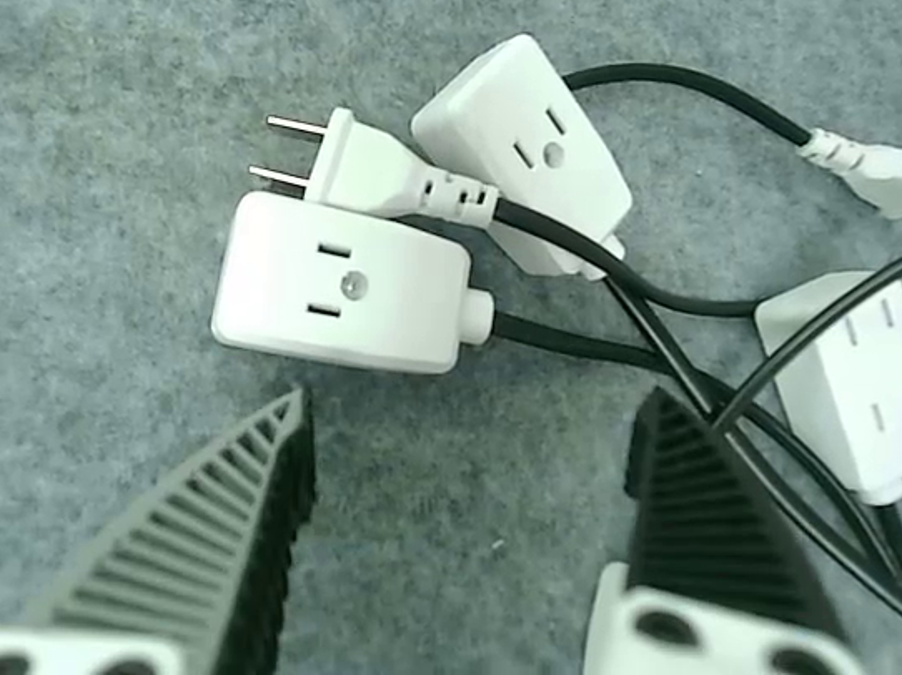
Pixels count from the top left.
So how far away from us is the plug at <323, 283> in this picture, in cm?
14.7 cm
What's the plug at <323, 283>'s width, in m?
0.030 m
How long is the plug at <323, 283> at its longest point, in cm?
5.7 cm
